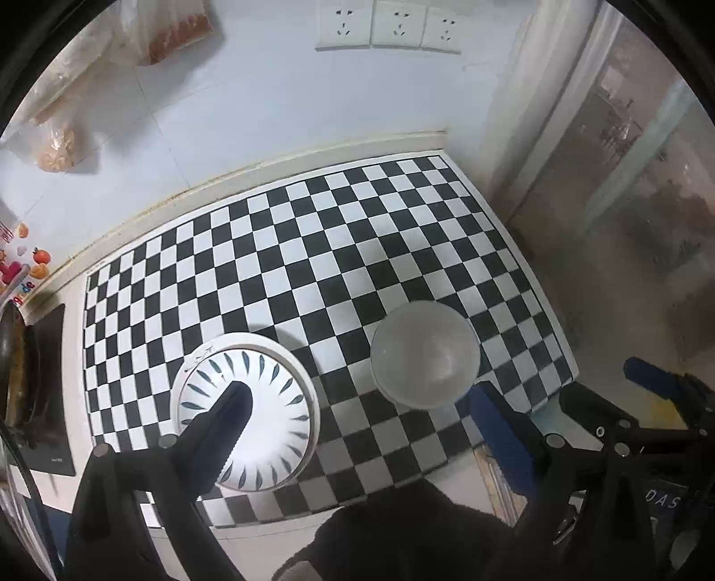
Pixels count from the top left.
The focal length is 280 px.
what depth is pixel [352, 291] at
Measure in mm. 398 mm.
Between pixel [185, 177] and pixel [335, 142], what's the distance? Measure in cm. 29.3 cm.
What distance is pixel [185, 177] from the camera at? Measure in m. 0.388 m.
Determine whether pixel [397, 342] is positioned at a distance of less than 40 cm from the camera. Yes.
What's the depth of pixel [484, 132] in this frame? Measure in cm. 46.6 cm.
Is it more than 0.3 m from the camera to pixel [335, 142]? Yes.
